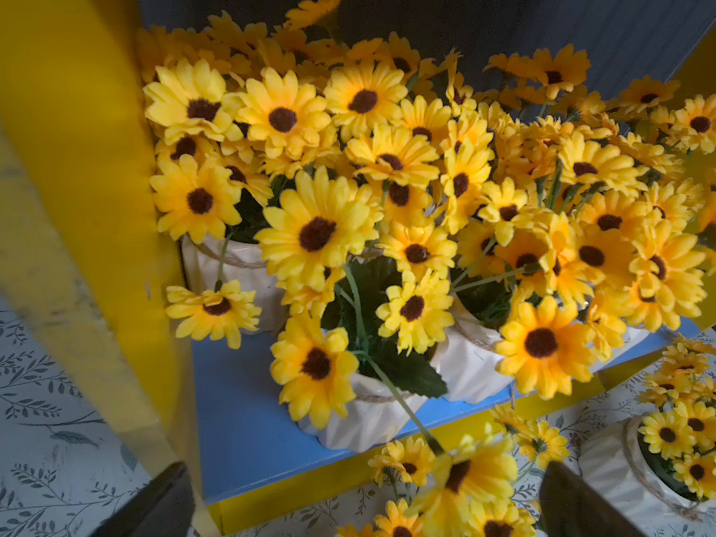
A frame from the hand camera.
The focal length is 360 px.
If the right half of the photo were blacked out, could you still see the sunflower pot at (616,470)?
No.
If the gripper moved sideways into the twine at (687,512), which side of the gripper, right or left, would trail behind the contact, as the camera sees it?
Left.
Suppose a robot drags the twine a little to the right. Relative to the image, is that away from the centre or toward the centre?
Away from the centre.
